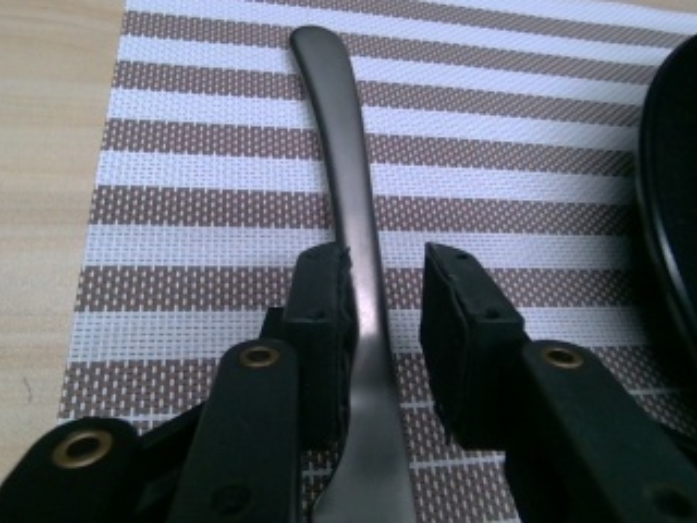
Query: Camera distance of the striped placemat at column 210, row 164? Answer in a sentence.
Result: The distance between the lens and the striped placemat at column 210, row 164 is 12.7 cm.
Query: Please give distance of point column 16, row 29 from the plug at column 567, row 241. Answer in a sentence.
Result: I can't answer that: there isn't a plug in the photo.
Query: The dark utensil handle at column 345, row 205 — depth? Answer in a sentence.
Result: Measured from the camera, the dark utensil handle at column 345, row 205 is 12.4 cm away.
